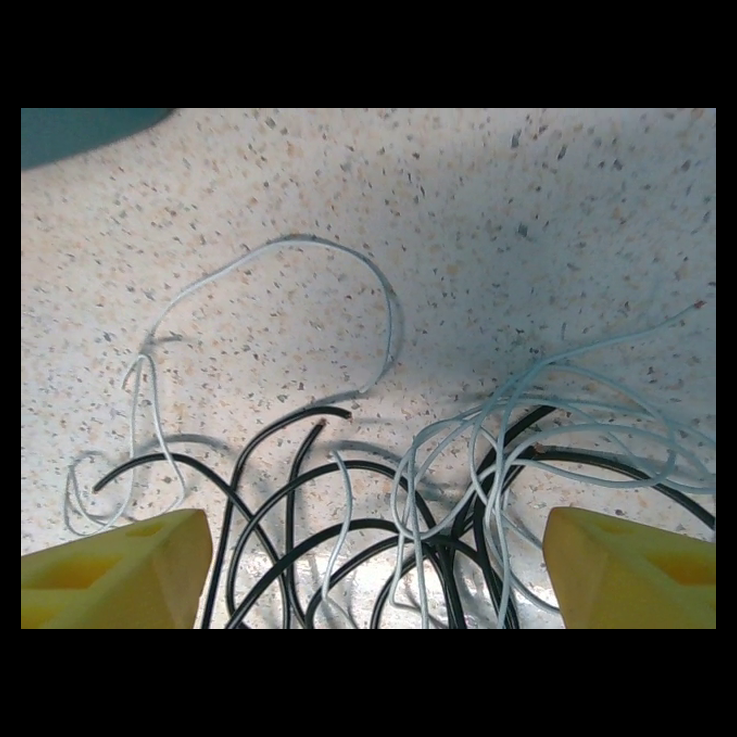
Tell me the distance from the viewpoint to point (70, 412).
21.0 cm
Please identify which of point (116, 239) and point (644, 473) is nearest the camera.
point (644, 473)
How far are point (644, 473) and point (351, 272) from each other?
12.3 cm
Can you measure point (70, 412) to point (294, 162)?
16.3 cm
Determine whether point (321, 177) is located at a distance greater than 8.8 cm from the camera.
yes
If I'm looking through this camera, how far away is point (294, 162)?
17.1 cm
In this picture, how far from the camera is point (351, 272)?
16.5 cm
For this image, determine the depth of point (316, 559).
17.2 cm
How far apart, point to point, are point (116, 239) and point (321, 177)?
10.6 cm
